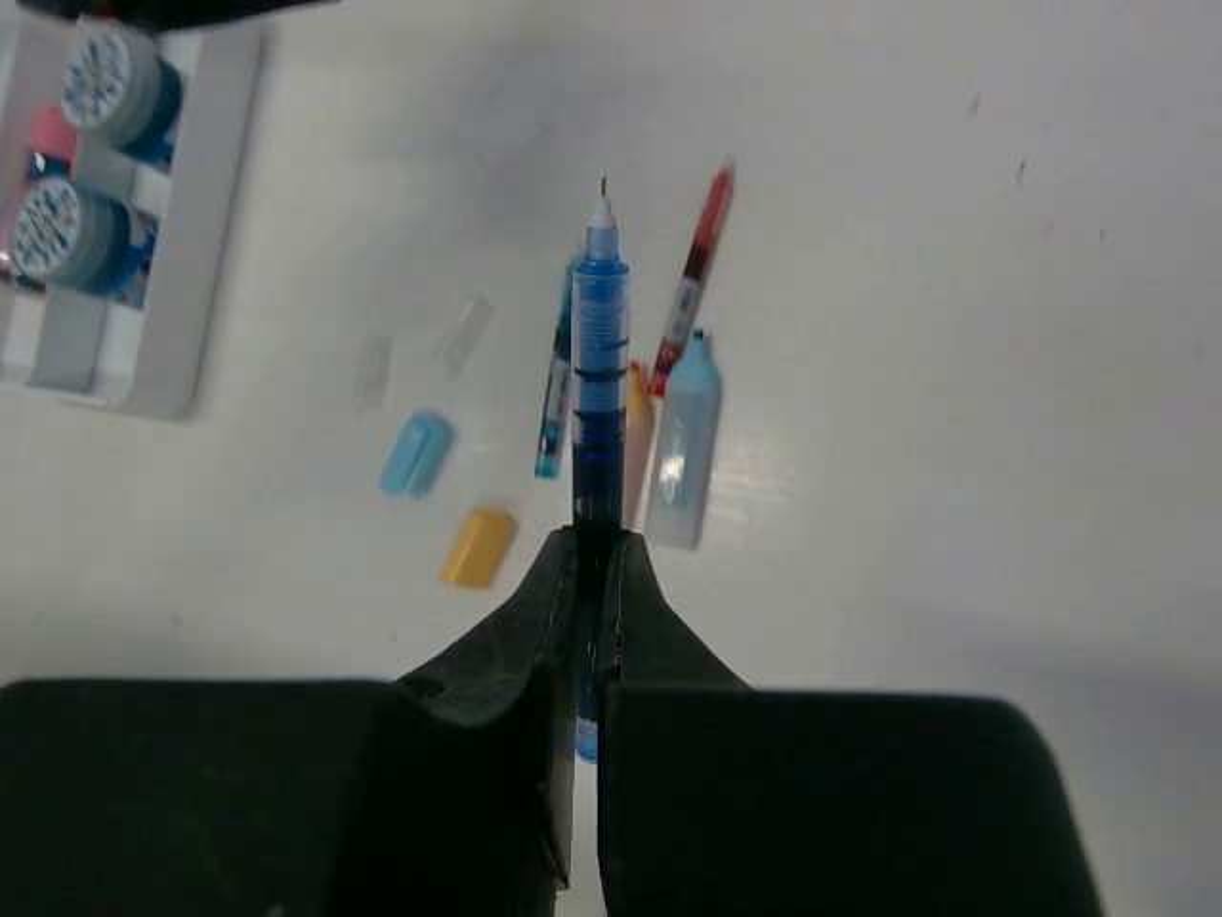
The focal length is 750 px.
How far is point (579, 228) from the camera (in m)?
0.391
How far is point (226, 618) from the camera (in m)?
0.446
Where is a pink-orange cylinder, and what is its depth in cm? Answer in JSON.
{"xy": [50, 138], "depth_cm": 49.4}
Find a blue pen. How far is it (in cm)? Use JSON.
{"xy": [602, 363], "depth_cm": 12.5}
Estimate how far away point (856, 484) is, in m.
0.328
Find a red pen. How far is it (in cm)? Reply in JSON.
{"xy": [694, 287], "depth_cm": 35.9}
